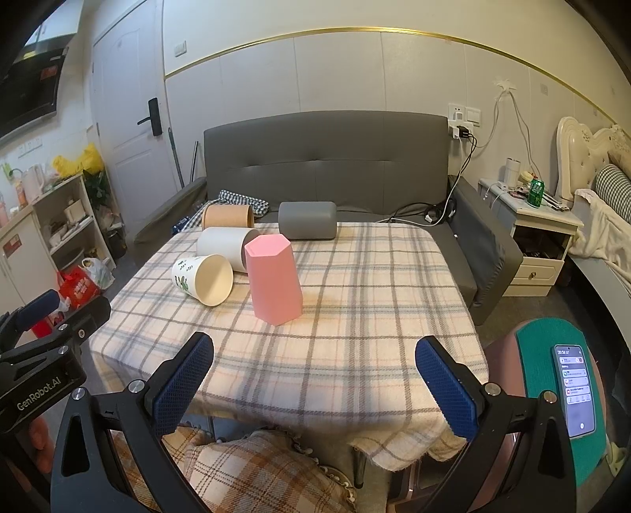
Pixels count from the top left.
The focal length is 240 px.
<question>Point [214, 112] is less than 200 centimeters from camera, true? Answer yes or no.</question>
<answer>yes</answer>
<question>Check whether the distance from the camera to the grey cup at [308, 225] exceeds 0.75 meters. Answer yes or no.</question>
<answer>no</answer>
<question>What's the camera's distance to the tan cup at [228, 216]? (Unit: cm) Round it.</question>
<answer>Estimated at 42 centimeters.</answer>
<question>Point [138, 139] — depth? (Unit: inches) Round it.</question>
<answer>Roughly 45 inches from the viewpoint.</answer>
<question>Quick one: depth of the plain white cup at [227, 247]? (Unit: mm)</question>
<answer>Its depth is about 346 millimeters.</answer>
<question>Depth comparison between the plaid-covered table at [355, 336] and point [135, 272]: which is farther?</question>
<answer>That's point [135, 272].</answer>
